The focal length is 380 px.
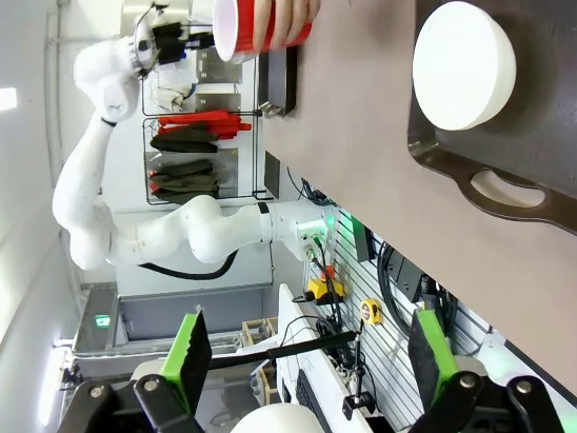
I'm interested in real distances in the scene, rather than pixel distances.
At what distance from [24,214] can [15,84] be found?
3.950 feet

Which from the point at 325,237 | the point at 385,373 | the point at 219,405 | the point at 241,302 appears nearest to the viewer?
the point at 385,373

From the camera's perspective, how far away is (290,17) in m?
0.40

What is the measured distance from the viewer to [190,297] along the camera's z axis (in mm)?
4262

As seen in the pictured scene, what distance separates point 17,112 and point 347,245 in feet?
11.04

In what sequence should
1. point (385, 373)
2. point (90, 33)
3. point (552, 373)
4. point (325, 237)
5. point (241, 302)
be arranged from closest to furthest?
1. point (552, 373)
2. point (385, 373)
3. point (325, 237)
4. point (90, 33)
5. point (241, 302)

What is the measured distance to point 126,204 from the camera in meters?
4.31

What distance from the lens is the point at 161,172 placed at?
4.38 meters

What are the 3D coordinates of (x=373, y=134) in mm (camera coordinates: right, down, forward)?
(124, -121, 543)

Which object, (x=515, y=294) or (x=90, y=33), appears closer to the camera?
(x=515, y=294)

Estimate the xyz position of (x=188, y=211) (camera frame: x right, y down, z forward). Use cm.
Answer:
(-27.6, -1.4, 103.5)

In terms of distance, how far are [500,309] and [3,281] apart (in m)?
3.42

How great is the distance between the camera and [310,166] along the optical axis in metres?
0.81

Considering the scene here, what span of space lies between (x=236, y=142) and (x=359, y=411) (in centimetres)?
403.4

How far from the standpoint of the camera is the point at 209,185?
4590 millimetres

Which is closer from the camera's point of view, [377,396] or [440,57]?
[440,57]

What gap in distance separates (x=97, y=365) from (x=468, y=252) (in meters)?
3.59

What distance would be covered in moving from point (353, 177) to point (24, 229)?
11.429ft

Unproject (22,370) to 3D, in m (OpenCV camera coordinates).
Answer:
(-2.340, 1.345, 2.570)

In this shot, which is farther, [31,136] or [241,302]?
[241,302]

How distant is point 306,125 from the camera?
81.5 centimetres

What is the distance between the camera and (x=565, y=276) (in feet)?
0.81

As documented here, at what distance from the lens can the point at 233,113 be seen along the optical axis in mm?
4317
